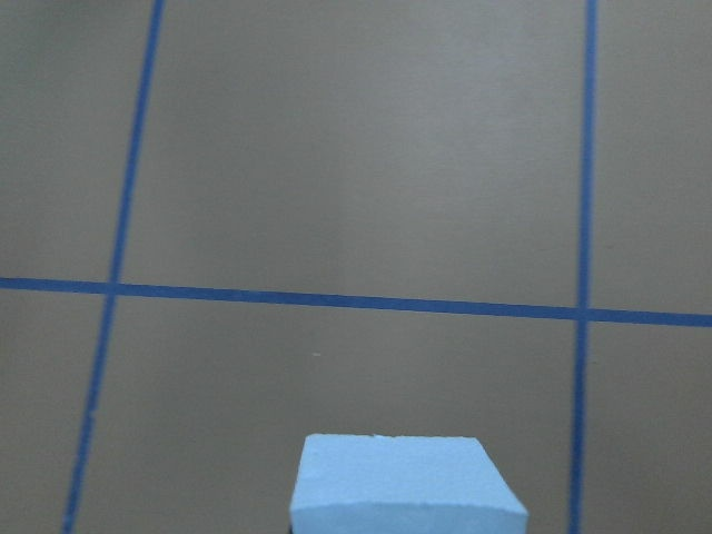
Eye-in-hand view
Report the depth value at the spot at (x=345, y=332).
The spot at (x=345, y=332) appears at a camera distance of 42.2 centimetres.
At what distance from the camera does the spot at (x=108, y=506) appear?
The spot at (x=108, y=506) appears at a camera distance of 40.8 centimetres.
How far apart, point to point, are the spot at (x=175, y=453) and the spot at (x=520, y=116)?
distance from the spot at (x=175, y=453) to the spot at (x=520, y=116) is roughly 40.2 centimetres
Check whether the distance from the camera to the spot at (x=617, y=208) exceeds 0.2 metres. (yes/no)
Yes
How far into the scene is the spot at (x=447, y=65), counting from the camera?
From where the picture was taken, the spot at (x=447, y=65) is about 45.6 centimetres away.
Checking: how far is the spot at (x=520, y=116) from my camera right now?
Measured from the camera, the spot at (x=520, y=116) is 44.4 centimetres away.
